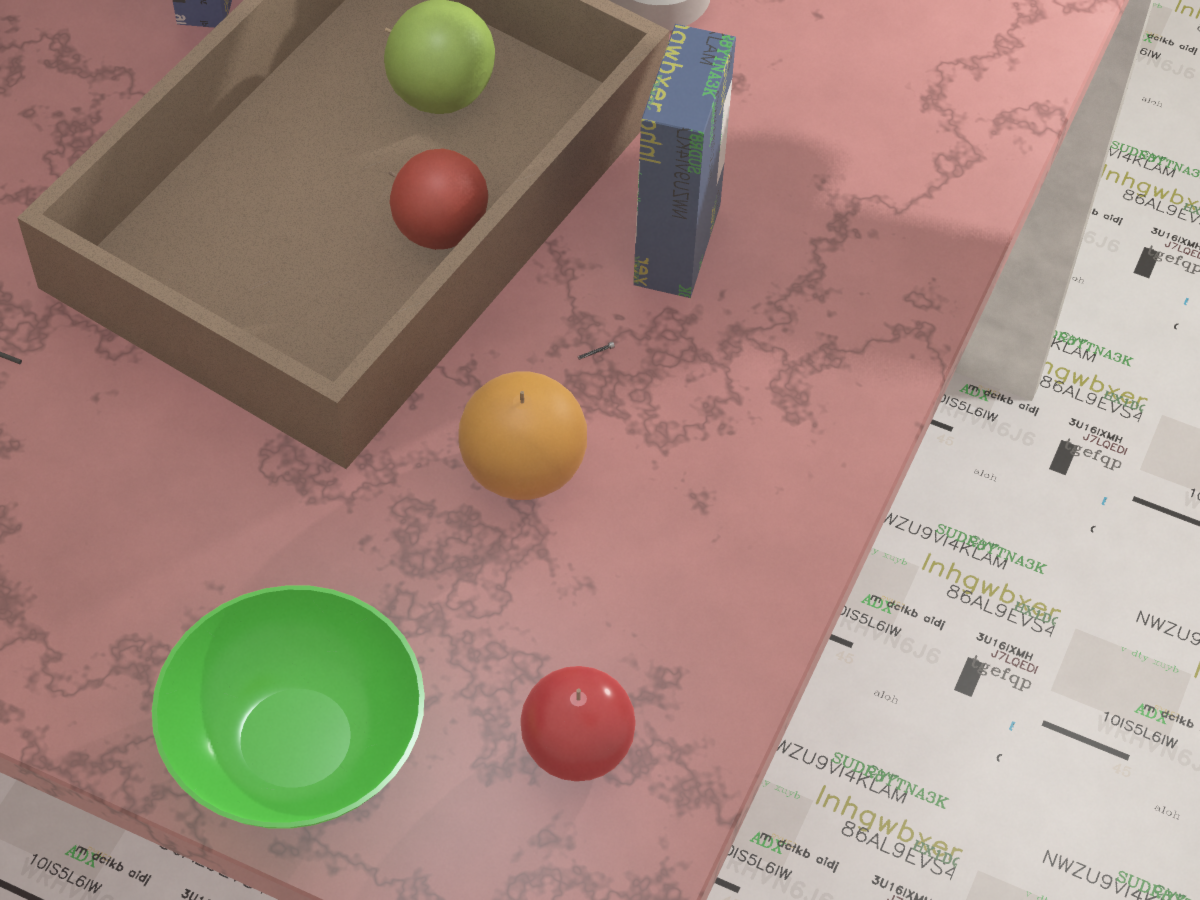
### Tell me how far into the scene the bowl at pixel column 288, row 706 sits, measured from the camera. (in centimeters) Round it. Format: JSON
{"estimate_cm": 142}

### Tell me how far into the scene the box at pixel column 682, row 159 sits, measured from the camera. (in centimeters) Round it. Format: JSON
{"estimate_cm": 148}

### Tell me how far into the scene the surface at column 217, row 879 sits, measured from the camera. (in centimeters) Round it. Format: JSON
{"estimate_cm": 204}

